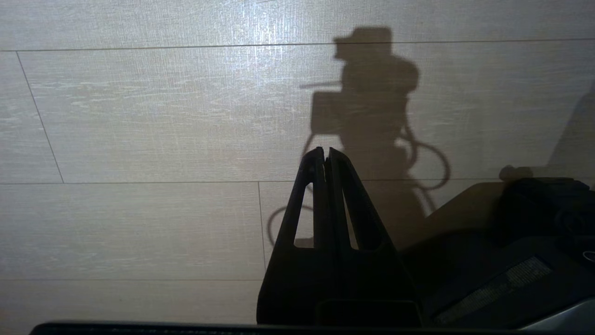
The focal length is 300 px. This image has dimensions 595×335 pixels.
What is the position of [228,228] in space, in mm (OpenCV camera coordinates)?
(-116, 96, 502)

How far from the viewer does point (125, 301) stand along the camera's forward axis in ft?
1.891

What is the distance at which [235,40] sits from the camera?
0.391m

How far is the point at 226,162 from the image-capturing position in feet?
1.496

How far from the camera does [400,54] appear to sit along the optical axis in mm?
394

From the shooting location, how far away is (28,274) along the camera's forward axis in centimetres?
55.9

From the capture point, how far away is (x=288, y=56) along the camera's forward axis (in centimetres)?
39.8

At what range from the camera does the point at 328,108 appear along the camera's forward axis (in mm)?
423

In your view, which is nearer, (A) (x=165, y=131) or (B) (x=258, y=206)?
(A) (x=165, y=131)

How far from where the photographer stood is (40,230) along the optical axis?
0.517 m

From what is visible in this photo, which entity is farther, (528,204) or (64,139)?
(64,139)

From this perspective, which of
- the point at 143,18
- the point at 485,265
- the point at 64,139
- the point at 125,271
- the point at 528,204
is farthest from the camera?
the point at 125,271

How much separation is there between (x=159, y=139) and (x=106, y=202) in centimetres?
15.3

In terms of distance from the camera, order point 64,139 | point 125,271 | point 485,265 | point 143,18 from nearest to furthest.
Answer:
point 485,265 → point 143,18 → point 64,139 → point 125,271

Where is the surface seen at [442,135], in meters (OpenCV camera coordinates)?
(0.209, -0.051, 0.436)

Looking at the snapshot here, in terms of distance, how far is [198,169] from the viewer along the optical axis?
1.515 feet

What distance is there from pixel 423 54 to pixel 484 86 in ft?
0.321

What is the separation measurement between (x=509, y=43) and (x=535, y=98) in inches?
3.50

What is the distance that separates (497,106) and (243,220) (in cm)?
41.2

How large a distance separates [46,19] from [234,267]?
1.465ft

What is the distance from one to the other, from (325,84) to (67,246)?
52.5cm

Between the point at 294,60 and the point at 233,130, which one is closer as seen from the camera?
the point at 294,60

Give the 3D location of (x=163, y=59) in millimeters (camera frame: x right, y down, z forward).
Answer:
(-180, -148, 401)
